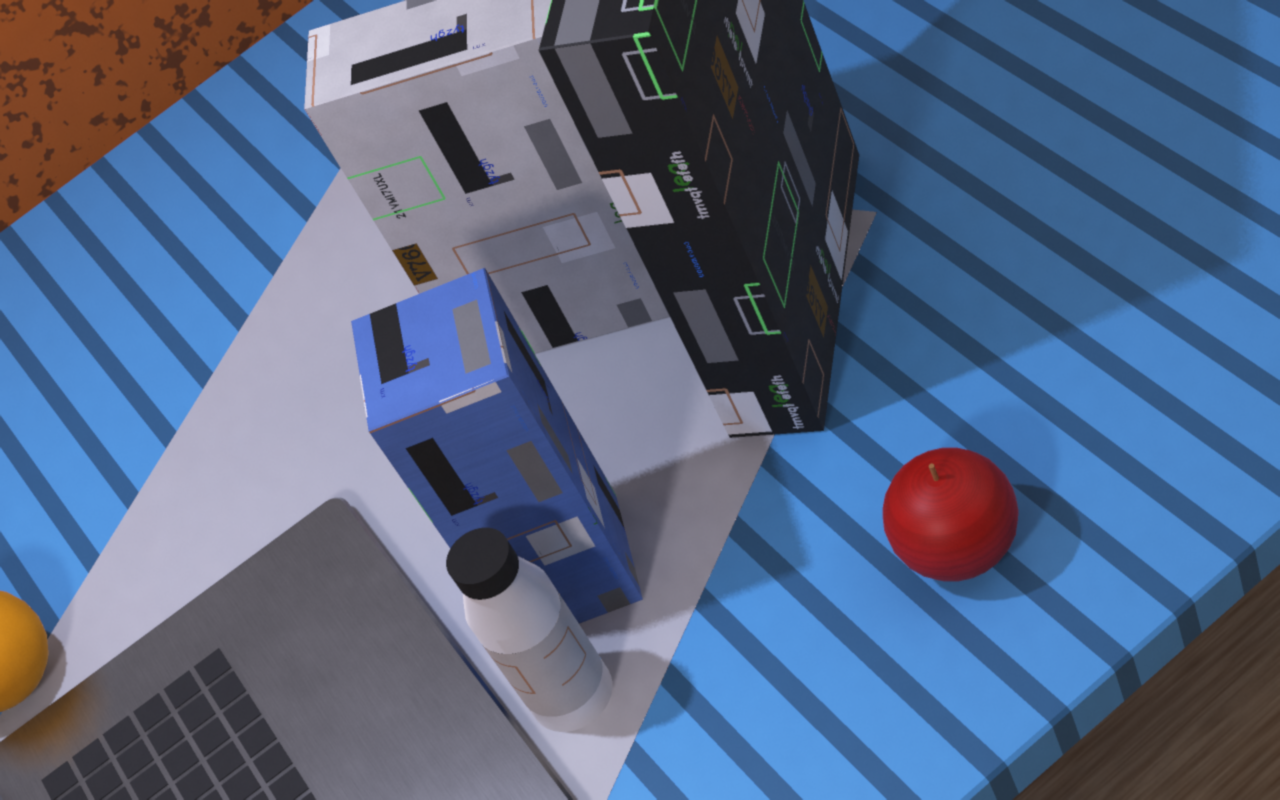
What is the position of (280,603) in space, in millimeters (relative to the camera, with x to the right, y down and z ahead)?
(-187, 106, 1142)

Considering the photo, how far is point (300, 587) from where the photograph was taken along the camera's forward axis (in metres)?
1.144

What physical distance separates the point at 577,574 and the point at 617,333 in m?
0.187

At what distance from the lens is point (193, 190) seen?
55.04 inches

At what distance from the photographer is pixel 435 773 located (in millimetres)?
1044

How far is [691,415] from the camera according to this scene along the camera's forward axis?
1.145 meters

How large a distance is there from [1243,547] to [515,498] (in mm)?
331

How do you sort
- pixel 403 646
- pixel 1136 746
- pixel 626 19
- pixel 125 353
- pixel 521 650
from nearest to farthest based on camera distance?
pixel 626 19 → pixel 521 650 → pixel 403 646 → pixel 125 353 → pixel 1136 746

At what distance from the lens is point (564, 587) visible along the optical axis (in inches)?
41.79

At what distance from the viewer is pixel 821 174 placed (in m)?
1.142

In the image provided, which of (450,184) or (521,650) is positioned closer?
(521,650)

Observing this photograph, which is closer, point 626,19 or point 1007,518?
point 626,19

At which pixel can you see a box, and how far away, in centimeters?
[492, 439], 97.5 centimeters

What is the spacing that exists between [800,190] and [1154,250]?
183mm

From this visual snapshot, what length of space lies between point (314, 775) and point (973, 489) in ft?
1.144

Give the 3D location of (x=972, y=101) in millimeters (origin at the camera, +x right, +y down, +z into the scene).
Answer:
(185, -166, 1219)

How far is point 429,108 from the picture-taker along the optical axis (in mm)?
1069

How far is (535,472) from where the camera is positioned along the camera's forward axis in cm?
99.7
